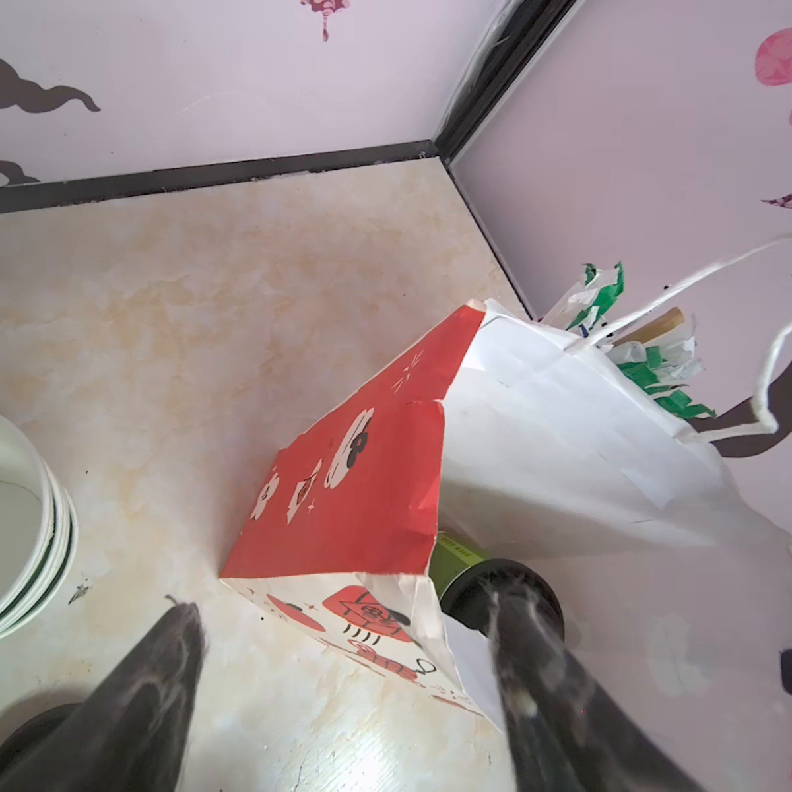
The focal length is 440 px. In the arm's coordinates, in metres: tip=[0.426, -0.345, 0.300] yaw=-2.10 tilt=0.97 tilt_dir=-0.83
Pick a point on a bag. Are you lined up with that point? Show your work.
Bag: pixel (502, 441)
Spot straight below the gripper: (192, 612)
Error right in the picture ≈ 0.144 m
Error up in the picture ≈ 0.084 m
Picture right, in the arm's axes = (cos(yaw), sin(yaw)) = (cos(-2.10), sin(-2.10)) = (-0.505, -0.863)
Picture up, in the arm's axes = (-sin(yaw), cos(yaw)) = (0.863, -0.505)
Move = error right · picture right + error up · picture up = 0.144 · (-0.505, -0.863) + 0.084 · (0.863, -0.505) = (0.000, -0.167) m
New position = tip + move = (0.426, -0.345) + (0.000, -0.167) = (0.426, -0.512) m
Distance to move = √(0.000² + (-0.167)²) = 0.167 m
Lined up (within 0.02 m)? 0.167 ≥ 0.02, so no
